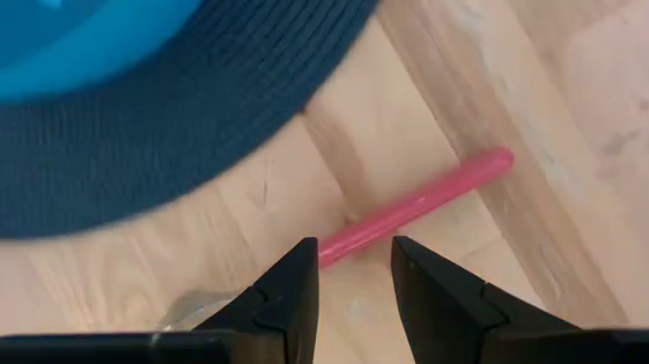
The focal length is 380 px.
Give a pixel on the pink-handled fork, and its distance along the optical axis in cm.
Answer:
(419, 203), 14.4 cm

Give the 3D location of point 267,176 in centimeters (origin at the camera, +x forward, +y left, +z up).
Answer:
(15.3, 2.3, 0.2)

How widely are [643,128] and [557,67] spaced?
4.0cm

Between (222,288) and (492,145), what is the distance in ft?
0.405

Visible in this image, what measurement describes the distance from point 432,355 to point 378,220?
68mm

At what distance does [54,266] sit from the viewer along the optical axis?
0.525 ft

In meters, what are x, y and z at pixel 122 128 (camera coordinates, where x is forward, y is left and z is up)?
(0.151, 0.083, 0.022)

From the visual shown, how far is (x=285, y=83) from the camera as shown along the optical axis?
0.485ft

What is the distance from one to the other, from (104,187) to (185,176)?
0.035 metres

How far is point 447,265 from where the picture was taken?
0.085m

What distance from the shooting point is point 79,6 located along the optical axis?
5.91 inches

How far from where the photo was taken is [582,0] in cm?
14.3

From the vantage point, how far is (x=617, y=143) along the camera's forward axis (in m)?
0.144

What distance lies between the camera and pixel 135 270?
15.8 centimetres

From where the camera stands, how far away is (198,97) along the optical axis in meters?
0.149
